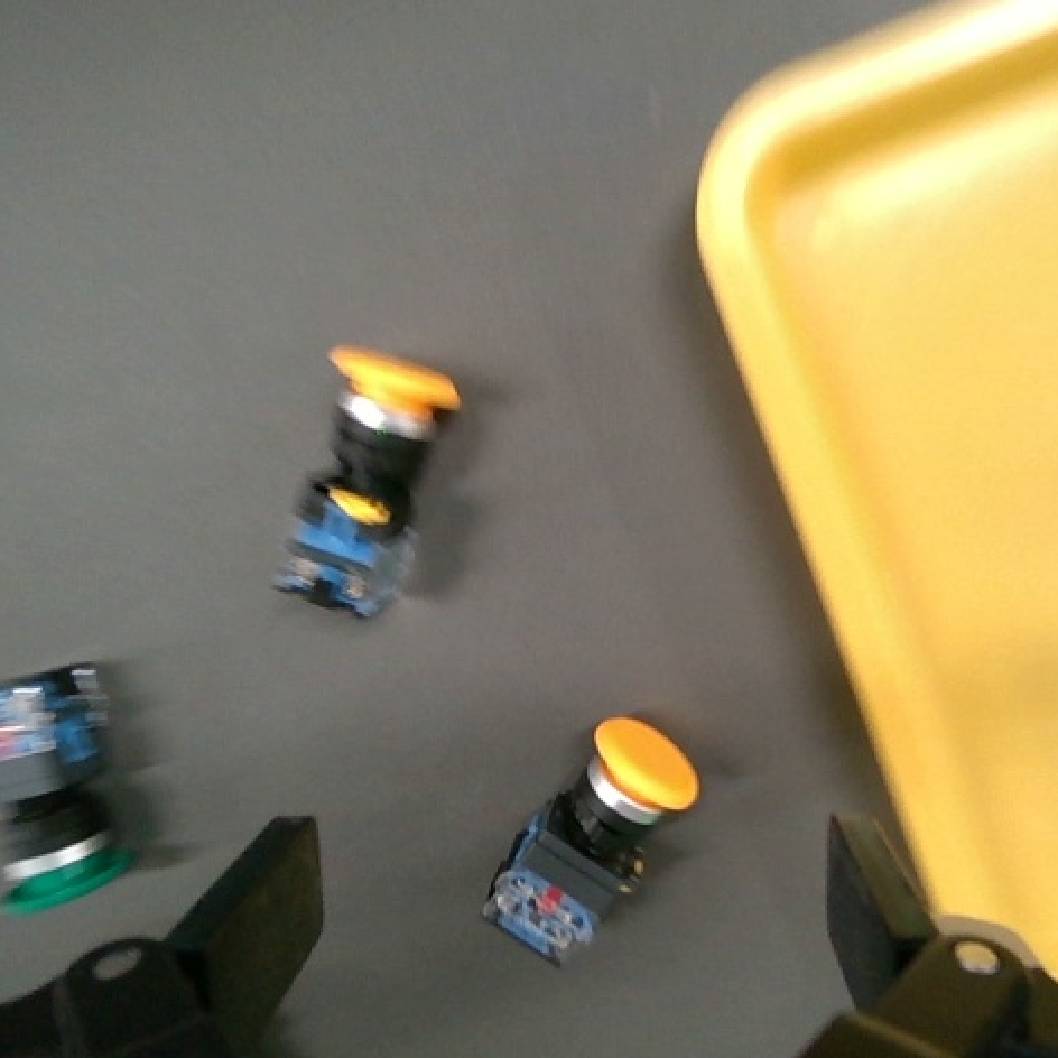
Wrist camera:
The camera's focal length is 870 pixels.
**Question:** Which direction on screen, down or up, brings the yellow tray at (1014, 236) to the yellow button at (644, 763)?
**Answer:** Down.

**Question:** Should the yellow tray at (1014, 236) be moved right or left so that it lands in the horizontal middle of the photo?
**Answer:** Left.

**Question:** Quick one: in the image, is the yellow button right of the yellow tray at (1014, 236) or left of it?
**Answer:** Left.

